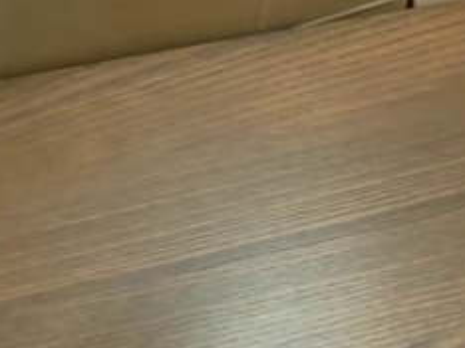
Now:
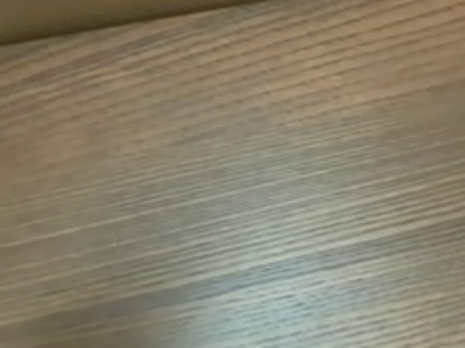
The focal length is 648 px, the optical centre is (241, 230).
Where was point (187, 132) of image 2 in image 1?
[189, 139]
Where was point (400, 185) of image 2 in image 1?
[362, 180]
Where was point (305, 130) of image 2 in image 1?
[284, 136]
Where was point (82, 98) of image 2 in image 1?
[104, 113]
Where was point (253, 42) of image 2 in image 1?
[241, 68]
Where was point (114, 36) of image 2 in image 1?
[130, 65]
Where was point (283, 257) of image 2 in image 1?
[267, 237]
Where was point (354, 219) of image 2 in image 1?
[325, 207]
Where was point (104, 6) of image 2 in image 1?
[122, 41]
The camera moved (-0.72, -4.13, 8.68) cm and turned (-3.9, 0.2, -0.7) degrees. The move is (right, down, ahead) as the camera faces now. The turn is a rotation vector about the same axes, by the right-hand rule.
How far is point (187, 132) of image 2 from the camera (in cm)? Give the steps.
In image 1: (189, 139)
Lens distortion: small
Without the rotation = (189, 139) rotated by (3.9, -0.2, 0.7) degrees = (187, 93)
Disparity in y = 93 - 132 = -39 px
Pixels from centre = 93 - 230 = -137 px
Depth = (focal length * move down - pixels from centre * move ahead) / disparity = (648 * (-4.13) - (-137) * 8.68) / (-39) = (-2676.24 - (-1189.16)) / (-39) = -1487.08 / (-39) = 38.1 cm
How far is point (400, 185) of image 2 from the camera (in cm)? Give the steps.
In image 1: (362, 180)
Lens distortion: small
Without the rotation = (362, 180) rotated by (3.9, -0.2, 0.7) degrees = (361, 137)
Disparity in y = 137 - 185 = -48 px
Pixels from centre = 137 - 230 = -93 px
Depth = (focal length * move down - pixels from centre * move ahead) / disparity = (648 * (-4.13) - (-93) * 8.68) / (-48) = (-2676.24 - (-807.24)) / (-48) = -1869 / (-48) = 38.9 cm
